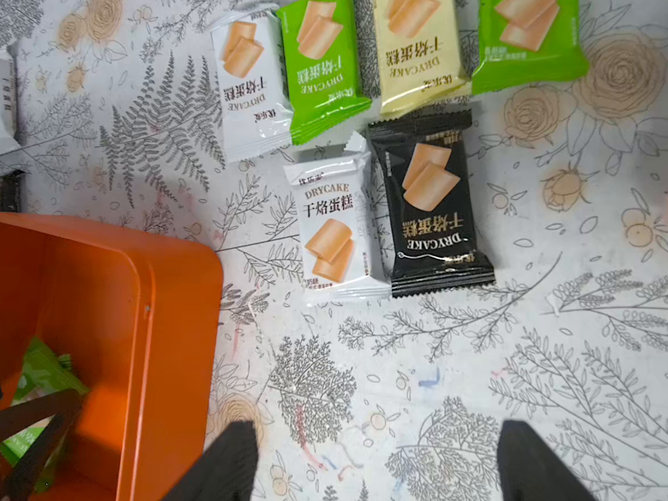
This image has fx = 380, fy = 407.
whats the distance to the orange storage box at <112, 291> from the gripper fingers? 28 cm in a straight line.
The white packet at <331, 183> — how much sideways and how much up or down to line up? Go 3 cm left and 1 cm up.
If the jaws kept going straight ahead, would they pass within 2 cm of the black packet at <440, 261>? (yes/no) no
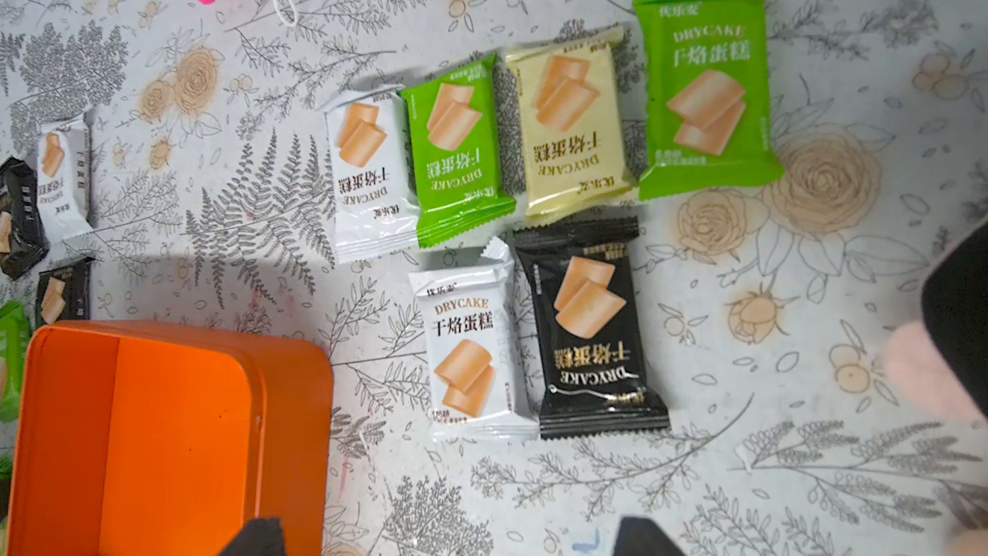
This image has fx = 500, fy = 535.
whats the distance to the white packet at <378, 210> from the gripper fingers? 19 cm in a straight line.
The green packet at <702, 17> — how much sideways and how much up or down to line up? Go 10 cm right and 8 cm up.
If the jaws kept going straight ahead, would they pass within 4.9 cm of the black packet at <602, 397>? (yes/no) no
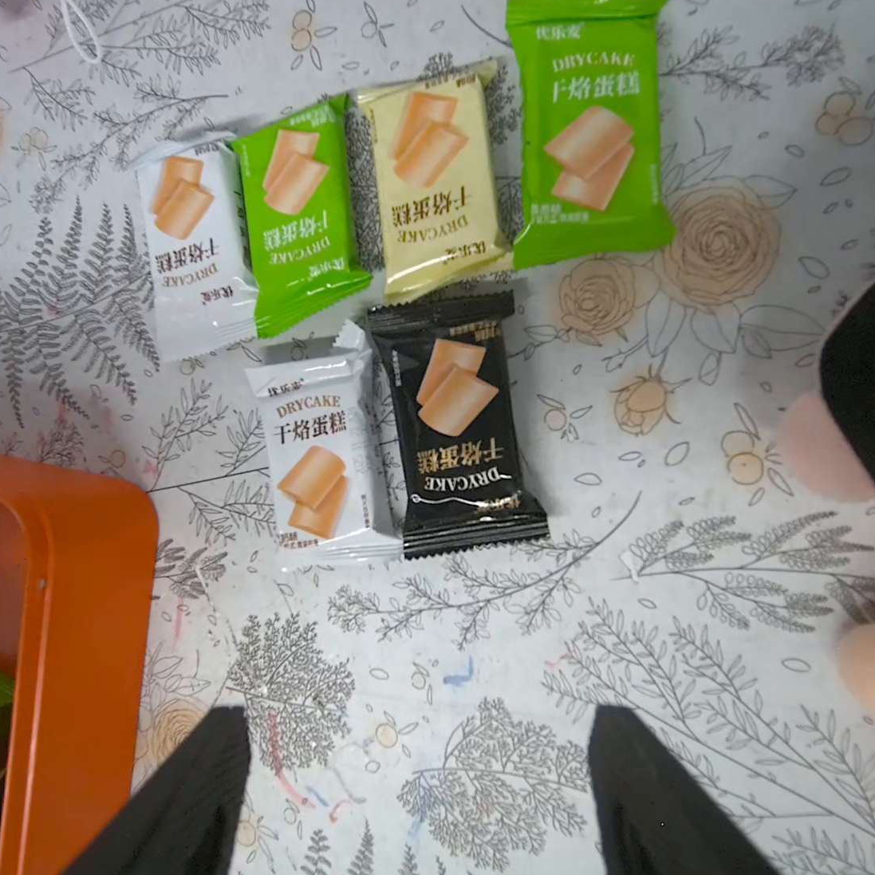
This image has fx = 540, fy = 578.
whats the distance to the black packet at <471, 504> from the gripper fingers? 10 cm in a straight line.
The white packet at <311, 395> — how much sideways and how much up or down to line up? Go 4 cm left and 1 cm up.
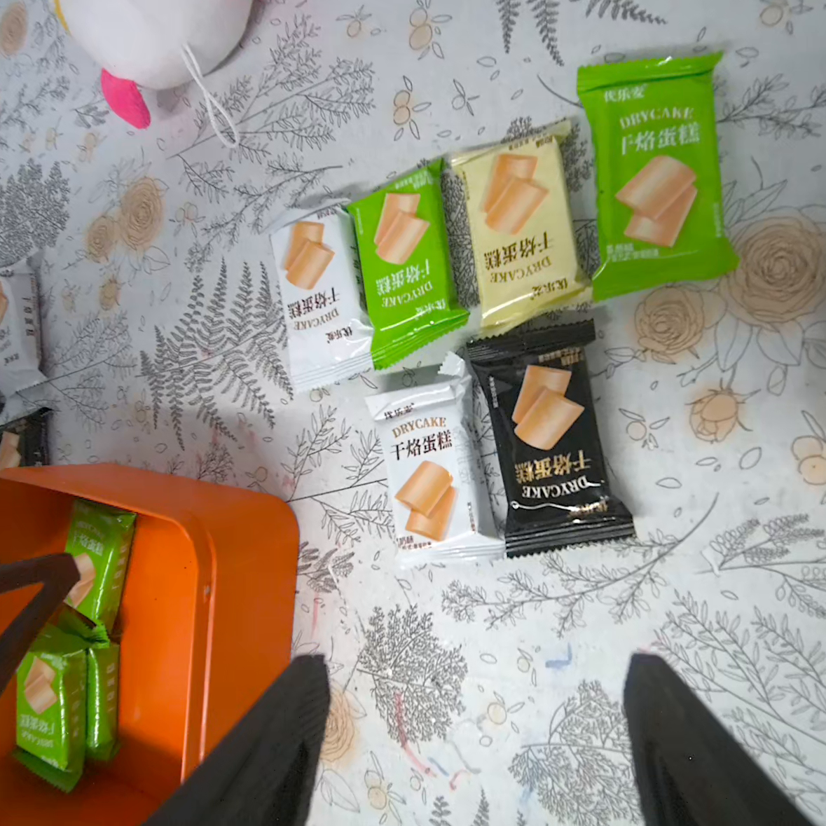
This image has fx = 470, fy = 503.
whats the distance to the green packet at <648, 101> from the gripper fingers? 19 cm in a straight line.
